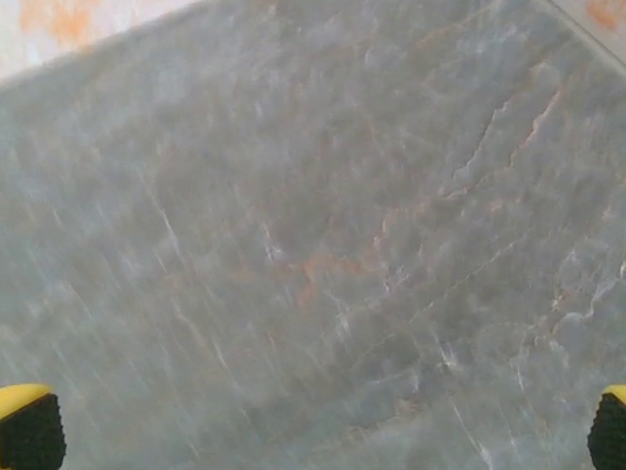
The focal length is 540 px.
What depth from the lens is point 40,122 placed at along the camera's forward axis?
14.77 inches

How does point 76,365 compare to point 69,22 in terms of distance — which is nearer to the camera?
point 76,365

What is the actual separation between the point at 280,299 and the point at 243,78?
0.167m

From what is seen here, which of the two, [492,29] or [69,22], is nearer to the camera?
[492,29]

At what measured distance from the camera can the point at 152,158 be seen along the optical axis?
1.098ft

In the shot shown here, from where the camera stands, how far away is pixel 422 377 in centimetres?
23.3

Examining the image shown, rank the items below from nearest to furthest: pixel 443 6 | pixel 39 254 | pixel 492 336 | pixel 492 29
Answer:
pixel 492 336, pixel 39 254, pixel 492 29, pixel 443 6

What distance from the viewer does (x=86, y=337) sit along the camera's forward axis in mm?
277

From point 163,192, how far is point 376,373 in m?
0.165

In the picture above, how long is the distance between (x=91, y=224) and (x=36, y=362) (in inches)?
3.25

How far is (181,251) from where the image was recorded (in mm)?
293

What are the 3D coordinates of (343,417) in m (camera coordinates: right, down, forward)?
(0.013, 0.077, 0.231)

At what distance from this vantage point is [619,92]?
0.291 m

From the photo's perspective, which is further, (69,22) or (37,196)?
(69,22)

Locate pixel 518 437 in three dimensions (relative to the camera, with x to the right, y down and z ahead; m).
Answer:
(0.082, 0.080, 0.214)

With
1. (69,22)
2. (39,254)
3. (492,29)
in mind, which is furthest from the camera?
(69,22)

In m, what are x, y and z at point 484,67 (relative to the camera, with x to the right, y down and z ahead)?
(0.105, -0.102, 0.320)

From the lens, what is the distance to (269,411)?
239 mm

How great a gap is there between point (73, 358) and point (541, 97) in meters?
0.289

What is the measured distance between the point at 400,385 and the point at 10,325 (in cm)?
20.8

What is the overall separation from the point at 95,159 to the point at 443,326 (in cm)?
24.1

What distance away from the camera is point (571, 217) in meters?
0.258

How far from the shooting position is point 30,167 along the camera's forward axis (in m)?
0.353
